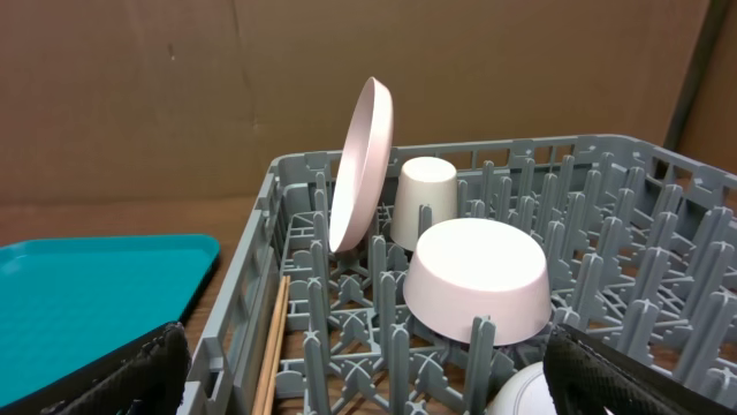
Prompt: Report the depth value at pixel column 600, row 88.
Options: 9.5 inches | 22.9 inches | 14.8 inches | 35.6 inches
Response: 22.9 inches

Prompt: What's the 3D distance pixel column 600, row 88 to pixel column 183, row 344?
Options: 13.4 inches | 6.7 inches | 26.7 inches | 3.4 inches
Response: 26.7 inches

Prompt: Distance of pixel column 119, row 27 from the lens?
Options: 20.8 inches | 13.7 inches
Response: 20.8 inches

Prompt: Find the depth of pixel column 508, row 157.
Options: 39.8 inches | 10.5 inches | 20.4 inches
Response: 20.4 inches

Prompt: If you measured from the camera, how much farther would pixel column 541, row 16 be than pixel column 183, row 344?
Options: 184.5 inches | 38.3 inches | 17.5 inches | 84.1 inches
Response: 17.5 inches

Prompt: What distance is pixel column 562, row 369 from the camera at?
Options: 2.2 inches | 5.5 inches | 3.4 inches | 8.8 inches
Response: 3.4 inches

